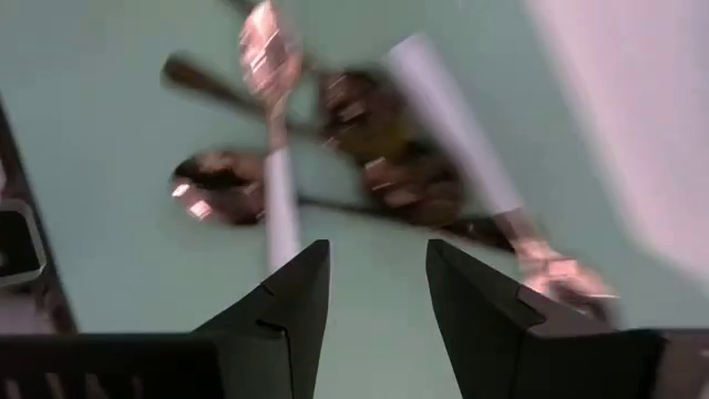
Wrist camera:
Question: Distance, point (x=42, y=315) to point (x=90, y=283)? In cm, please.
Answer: The distance is about 3.5 cm.

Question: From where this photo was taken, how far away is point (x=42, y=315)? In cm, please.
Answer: Looks like 20.7 cm.

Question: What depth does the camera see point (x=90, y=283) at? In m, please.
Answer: The camera is 0.205 m from point (x=90, y=283).

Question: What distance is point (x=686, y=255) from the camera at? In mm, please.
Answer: 143 mm or so.

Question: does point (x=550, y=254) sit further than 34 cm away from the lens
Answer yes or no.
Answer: No.

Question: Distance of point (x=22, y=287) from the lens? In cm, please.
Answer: Maybe 19.2 cm.

